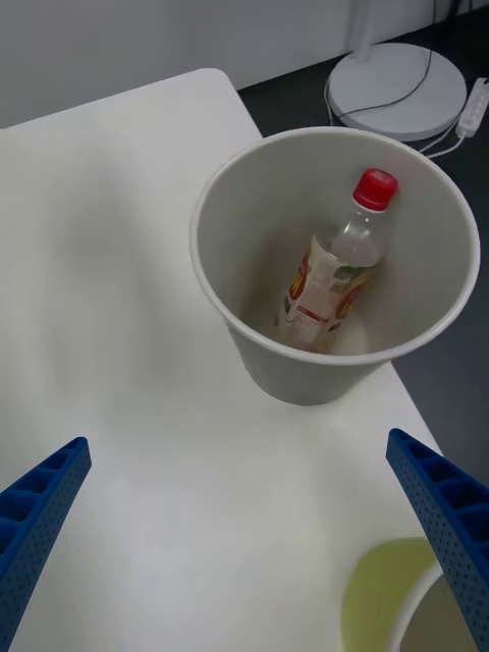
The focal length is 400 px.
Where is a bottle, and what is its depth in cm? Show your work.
Location: (326, 281)
Edge pixels: (311, 243), (369, 278)
Span in the image = sqrt((369 - 311)^2 + (278 - 243)^2) = 68 px
Actual span ≈ 6.4 cm
Distance = focal length * actual span / span in the image = 400 * 6.4 / 68 = 37.6 cm
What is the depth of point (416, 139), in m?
1.601
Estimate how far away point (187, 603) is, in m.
0.396
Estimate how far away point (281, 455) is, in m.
0.449
